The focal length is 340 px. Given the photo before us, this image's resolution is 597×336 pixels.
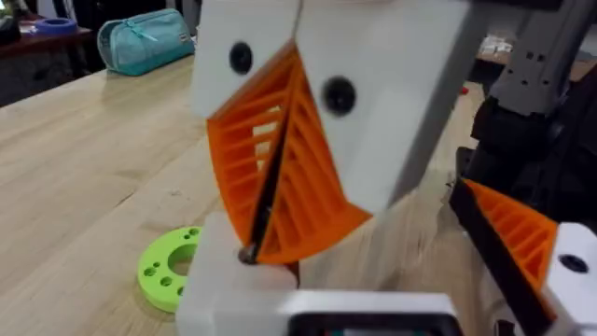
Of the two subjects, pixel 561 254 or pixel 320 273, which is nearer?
pixel 561 254

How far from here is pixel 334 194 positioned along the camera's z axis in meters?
0.11

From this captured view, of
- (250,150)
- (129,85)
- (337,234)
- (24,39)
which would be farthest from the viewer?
(24,39)

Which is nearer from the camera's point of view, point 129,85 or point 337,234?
point 337,234

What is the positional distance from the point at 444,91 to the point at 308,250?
7.5 cm

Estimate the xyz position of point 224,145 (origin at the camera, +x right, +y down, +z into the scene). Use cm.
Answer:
(-3.1, -1.1, 14.5)

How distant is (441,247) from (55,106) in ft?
2.04

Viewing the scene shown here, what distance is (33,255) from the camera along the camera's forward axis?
0.33m

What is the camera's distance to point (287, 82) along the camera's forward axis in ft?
0.41

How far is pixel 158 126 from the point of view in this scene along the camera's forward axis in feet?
1.77

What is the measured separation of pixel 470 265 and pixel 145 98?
1.878 feet

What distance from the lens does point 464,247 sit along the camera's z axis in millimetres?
392

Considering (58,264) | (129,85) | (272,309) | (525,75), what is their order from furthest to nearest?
(129,85)
(525,75)
(58,264)
(272,309)

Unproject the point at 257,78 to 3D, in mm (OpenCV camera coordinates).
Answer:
(-14, -34, 124)

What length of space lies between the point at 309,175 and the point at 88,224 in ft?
1.11

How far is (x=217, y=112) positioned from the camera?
0.14 metres

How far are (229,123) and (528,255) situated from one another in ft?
0.55

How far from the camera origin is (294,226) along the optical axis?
136 mm

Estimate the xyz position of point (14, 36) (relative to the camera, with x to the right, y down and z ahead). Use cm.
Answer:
(-91.5, -43.7, 110.4)

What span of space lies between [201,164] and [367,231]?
0.24 meters

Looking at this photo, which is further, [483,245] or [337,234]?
[483,245]

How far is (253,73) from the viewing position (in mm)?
122

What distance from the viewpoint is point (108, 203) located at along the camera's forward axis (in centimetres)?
39.2
